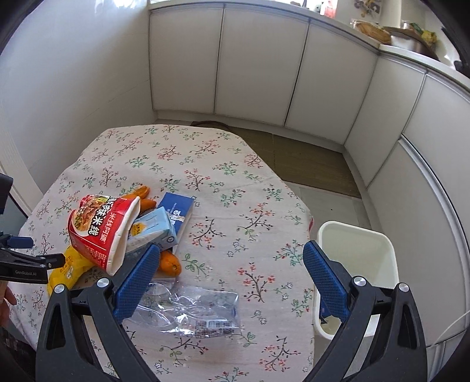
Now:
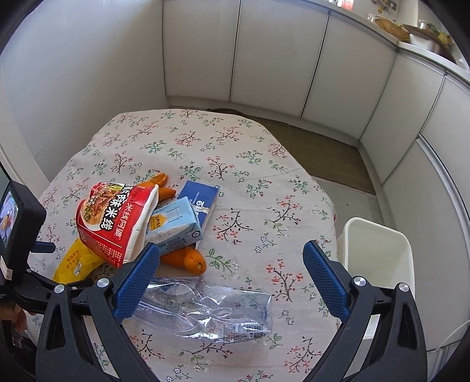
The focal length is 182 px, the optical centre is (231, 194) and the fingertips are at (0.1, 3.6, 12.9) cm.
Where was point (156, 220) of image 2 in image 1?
[137, 227]
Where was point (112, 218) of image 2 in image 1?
[98, 225]
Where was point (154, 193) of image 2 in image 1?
[135, 204]
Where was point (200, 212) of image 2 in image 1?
[176, 220]
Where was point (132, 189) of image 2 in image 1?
[115, 200]
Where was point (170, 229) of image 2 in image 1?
[148, 235]
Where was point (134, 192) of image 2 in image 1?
[117, 203]
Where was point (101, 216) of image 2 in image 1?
[89, 224]
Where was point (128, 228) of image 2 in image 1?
[111, 234]
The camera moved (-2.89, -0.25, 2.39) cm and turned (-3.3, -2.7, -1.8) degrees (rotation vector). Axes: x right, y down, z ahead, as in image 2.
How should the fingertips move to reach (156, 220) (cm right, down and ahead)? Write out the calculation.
In image 1: (137, 227)
Lens distortion: too large to triangulate
Estimated depth: about 20.8 cm
Right of the camera: about -9.1 cm
Down from the camera: about 3.1 cm
Offset = (right, down, depth) - fingertips = (-9.1, 3.1, 20.8) - (0.1, 3.6, 12.9) = (-9.2, -0.5, 7.9) cm
Between the fingers? no
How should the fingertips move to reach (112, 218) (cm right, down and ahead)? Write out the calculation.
In image 1: (98, 225)
Lens distortion: too large to triangulate
Estimated depth: about 15.6 cm
Right of the camera: about -12.1 cm
Down from the camera: about 2.4 cm
Offset = (right, down, depth) - fingertips = (-12.1, 2.4, 15.6) - (0.1, 3.6, 12.9) = (-12.2, -1.2, 2.7) cm
Between the fingers? no
